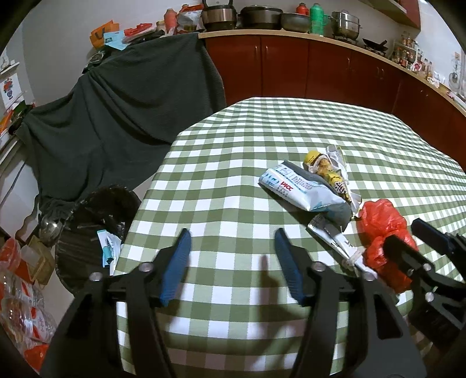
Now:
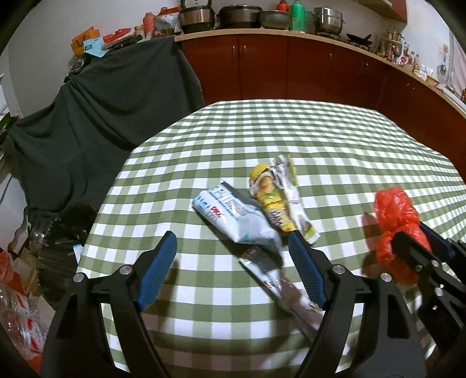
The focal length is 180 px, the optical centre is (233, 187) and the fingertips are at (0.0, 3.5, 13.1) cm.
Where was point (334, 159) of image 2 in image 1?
[366, 152]
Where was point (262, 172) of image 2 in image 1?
[319, 156]
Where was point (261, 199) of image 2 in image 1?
[326, 173]
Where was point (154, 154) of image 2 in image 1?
[206, 137]
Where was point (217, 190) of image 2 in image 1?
[281, 168]
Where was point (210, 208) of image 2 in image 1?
[279, 183]
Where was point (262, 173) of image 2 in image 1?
[319, 156]
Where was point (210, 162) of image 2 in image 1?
[265, 146]
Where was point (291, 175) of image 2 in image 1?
[342, 160]
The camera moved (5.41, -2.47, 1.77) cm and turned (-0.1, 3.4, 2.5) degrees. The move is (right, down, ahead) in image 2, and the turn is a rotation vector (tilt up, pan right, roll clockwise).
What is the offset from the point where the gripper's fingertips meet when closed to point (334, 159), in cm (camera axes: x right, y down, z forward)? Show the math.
Same point in image 1: (366, 152)
Lens distortion: too large to triangulate
Depth by eye ≈ 20.6 cm
Right of the camera ≈ 13.3 cm
Down from the camera ≈ -3.8 cm
Offset = (right, down, depth) − fingertips = (13.3, -3.8, 20.6) − (0.0, 3.5, 13.1) = (13.3, -7.3, 7.5) cm
Between the fingers? no
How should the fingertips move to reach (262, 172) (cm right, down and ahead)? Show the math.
Same point in image 1: (319, 156)
Lens distortion: too large to triangulate
Depth by eye ≈ 16.5 cm
Right of the camera = (x − centre x) × depth ÷ focal length = (262 − 233) × 16.5 ÷ 180 = 2.7 cm
Down from the camera = (y − centre y) × depth ÷ focal length = (172 − 187) × 16.5 ÷ 180 = -1.4 cm
Offset = (right, down, depth) − fingertips = (2.7, -1.4, 16.5) − (0.0, 3.5, 13.1) = (2.7, -4.9, 3.4) cm
Between the fingers? no
